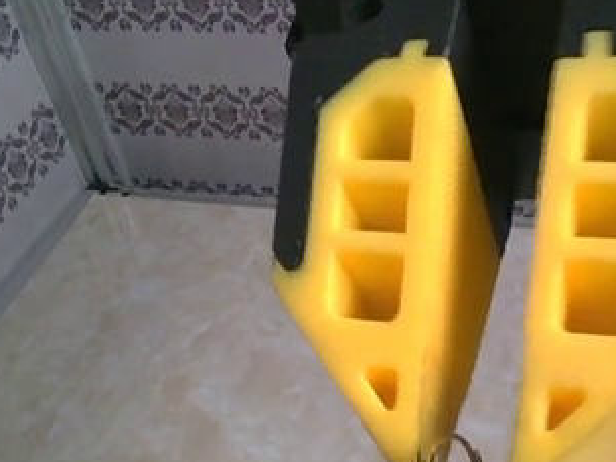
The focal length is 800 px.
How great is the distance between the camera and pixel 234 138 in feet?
3.11

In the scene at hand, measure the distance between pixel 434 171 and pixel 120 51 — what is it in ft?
2.80

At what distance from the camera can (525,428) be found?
0.327 feet

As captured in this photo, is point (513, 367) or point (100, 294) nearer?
point (513, 367)

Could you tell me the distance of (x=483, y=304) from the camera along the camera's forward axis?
14.3cm

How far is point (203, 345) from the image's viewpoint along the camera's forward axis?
2.459ft

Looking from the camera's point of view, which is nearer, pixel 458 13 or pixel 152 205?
pixel 458 13

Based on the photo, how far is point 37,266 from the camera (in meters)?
0.88

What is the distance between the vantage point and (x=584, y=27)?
0.11 metres

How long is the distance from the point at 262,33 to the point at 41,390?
0.41 m

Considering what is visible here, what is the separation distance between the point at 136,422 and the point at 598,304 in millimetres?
635

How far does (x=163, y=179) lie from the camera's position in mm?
1023

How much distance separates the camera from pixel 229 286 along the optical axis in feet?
2.65

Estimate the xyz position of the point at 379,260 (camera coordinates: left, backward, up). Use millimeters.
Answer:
(-11, -114, -4)

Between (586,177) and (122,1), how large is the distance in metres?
0.83

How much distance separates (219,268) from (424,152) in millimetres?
724

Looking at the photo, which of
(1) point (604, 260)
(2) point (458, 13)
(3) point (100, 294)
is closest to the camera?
(1) point (604, 260)

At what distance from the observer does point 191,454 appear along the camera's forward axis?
65.6 cm

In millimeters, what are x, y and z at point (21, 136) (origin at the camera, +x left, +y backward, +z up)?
(307, -911, 101)

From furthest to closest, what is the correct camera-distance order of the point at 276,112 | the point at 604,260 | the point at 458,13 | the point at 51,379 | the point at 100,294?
the point at 276,112
the point at 100,294
the point at 51,379
the point at 458,13
the point at 604,260

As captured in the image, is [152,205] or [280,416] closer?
[280,416]

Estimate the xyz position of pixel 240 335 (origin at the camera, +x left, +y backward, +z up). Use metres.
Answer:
(0.061, -0.751, -0.097)

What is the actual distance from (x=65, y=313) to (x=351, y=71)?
74.1 centimetres
